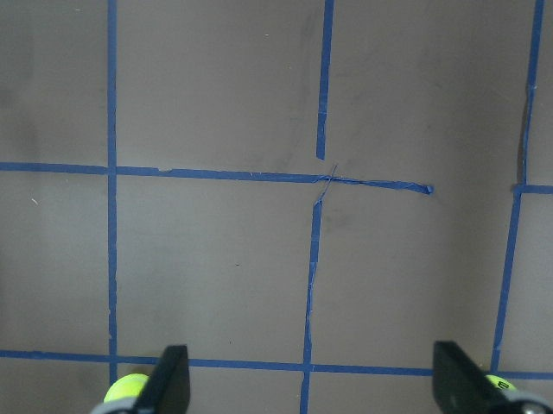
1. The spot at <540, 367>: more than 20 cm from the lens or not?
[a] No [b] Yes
b
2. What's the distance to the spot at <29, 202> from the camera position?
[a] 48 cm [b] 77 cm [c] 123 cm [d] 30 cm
a
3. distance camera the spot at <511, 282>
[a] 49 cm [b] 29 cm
a
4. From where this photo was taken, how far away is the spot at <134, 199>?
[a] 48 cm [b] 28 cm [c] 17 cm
a
